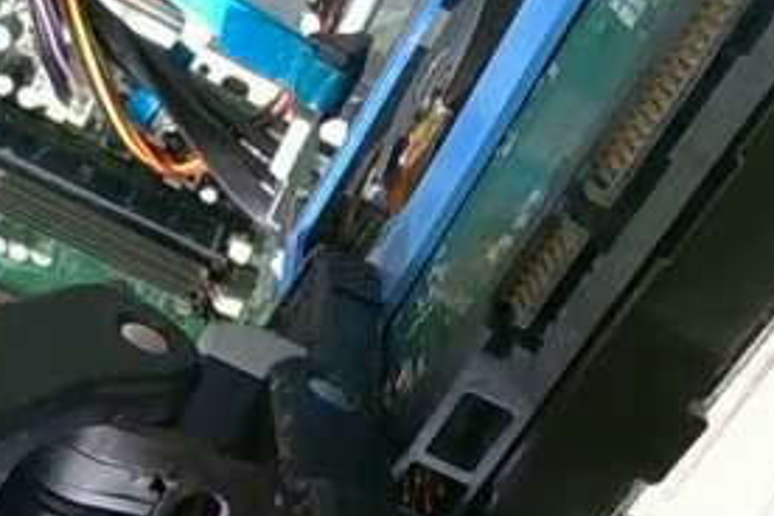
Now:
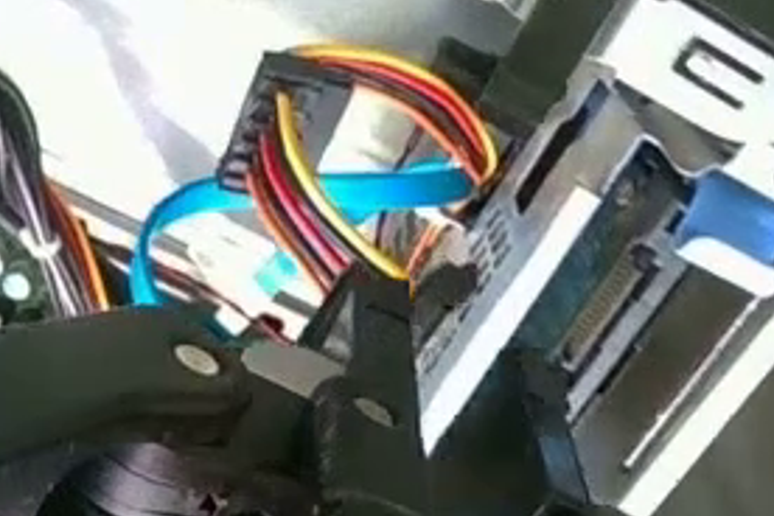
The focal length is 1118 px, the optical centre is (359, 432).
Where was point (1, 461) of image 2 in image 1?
on the gripper
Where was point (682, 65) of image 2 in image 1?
out of view
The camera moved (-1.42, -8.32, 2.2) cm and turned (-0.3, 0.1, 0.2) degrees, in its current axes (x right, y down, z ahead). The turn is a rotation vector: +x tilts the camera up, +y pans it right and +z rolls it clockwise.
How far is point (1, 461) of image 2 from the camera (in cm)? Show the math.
Match in image 1: it moves with the camera, so can't triangulate
Depth ≈ 8.6 cm
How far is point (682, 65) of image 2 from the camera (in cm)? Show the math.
Match in image 1: out of view, so can't triangulate
Depth ≈ 14.7 cm
